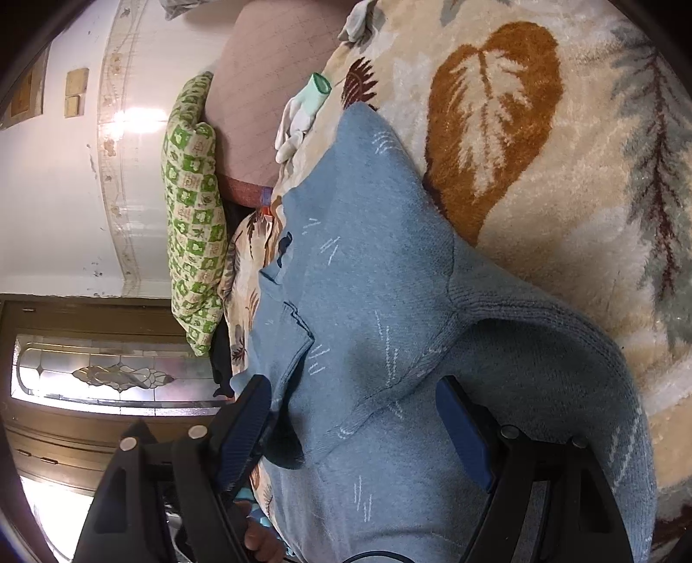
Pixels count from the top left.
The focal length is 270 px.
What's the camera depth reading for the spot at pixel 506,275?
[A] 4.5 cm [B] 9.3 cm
B

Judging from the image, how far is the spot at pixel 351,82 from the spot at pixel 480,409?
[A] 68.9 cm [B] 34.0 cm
B

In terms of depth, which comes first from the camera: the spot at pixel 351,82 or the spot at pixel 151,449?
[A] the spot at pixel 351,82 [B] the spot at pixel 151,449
B

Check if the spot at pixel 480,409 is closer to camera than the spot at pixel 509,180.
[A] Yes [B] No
A

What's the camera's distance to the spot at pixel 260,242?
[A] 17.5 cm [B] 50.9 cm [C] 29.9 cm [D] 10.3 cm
B

